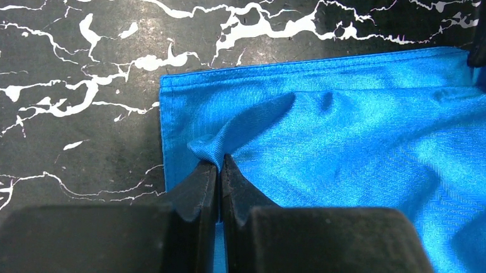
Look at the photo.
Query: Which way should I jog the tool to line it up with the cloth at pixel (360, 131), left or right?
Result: Right.
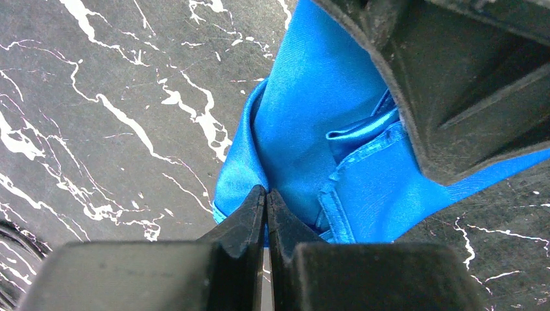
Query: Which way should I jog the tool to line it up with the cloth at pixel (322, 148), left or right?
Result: Right.
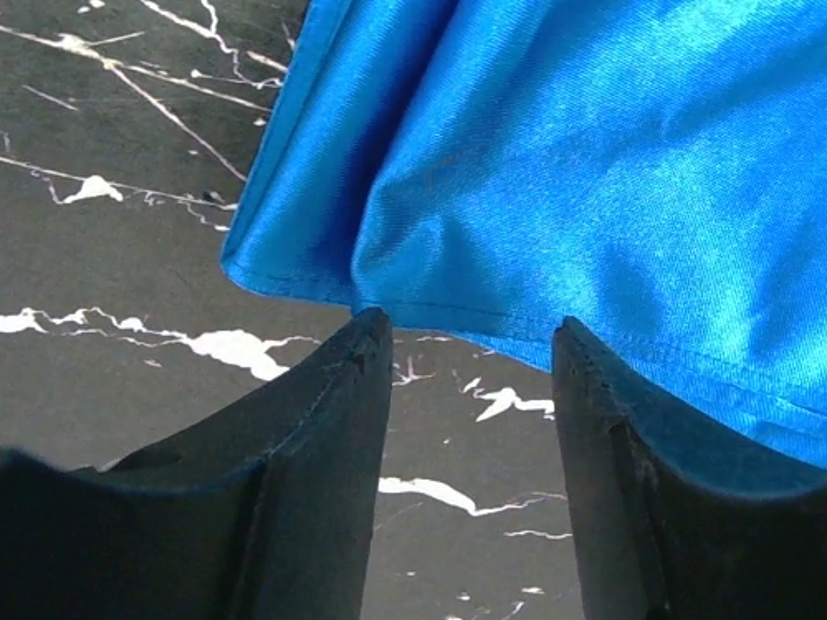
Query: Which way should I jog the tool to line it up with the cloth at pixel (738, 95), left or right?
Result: Right.
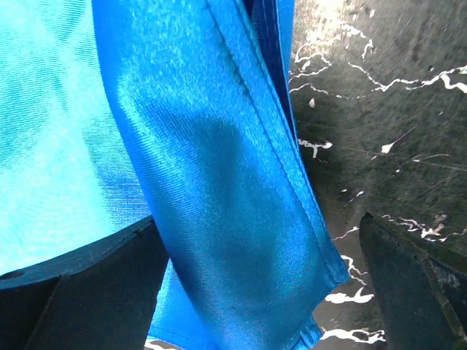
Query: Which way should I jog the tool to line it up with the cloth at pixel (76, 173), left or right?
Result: Left.
